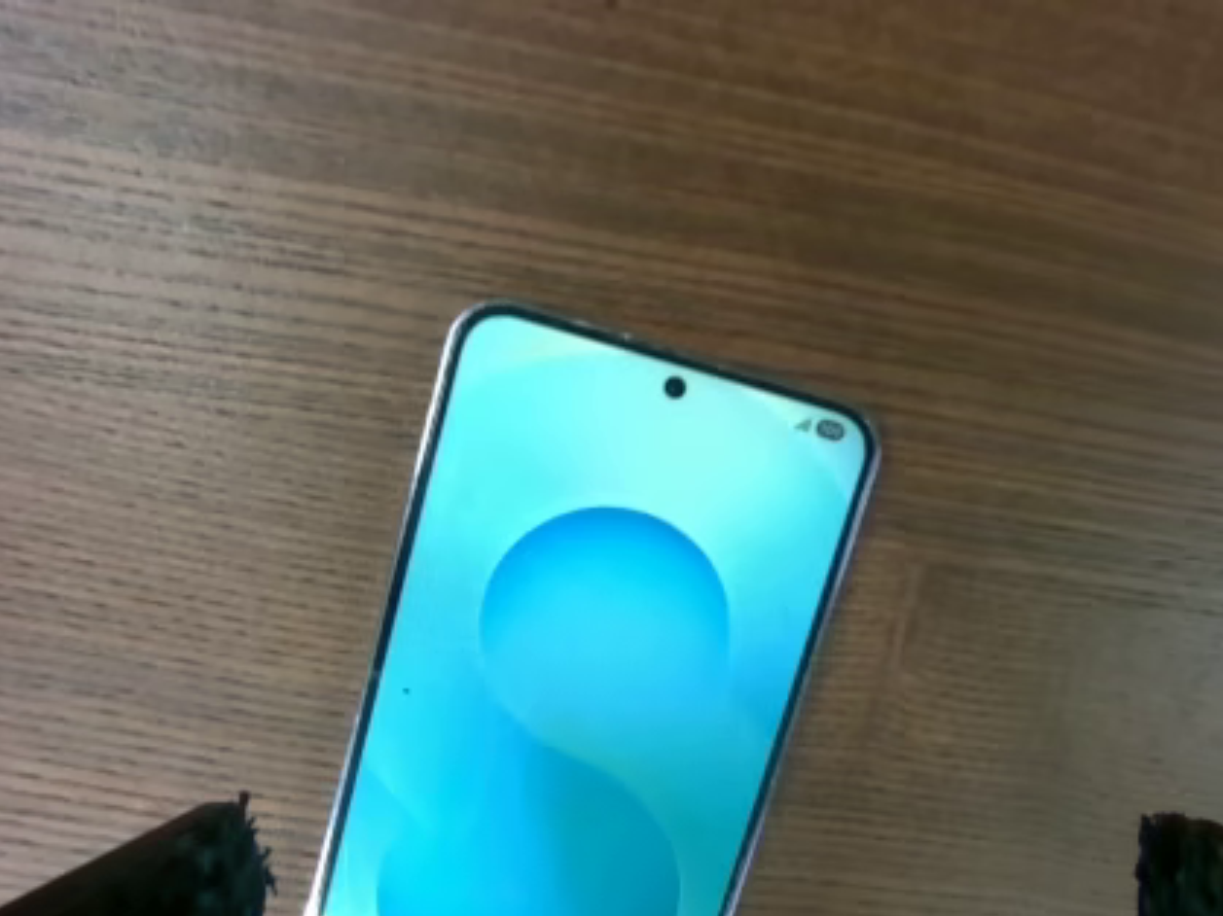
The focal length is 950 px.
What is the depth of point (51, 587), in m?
0.151
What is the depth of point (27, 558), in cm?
14.9
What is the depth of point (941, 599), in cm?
17.3
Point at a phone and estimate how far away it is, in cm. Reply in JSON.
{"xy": [637, 500], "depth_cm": 15.4}
